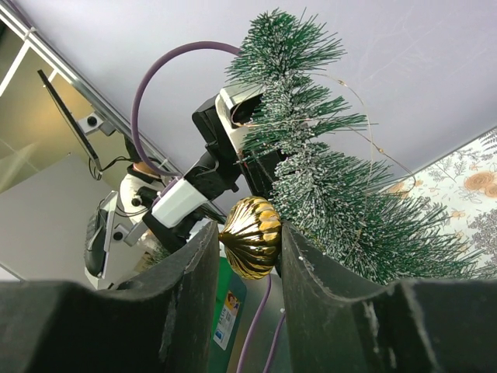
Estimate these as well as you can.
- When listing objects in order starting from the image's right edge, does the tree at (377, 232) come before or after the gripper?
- before
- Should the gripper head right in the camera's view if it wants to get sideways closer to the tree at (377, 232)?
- yes
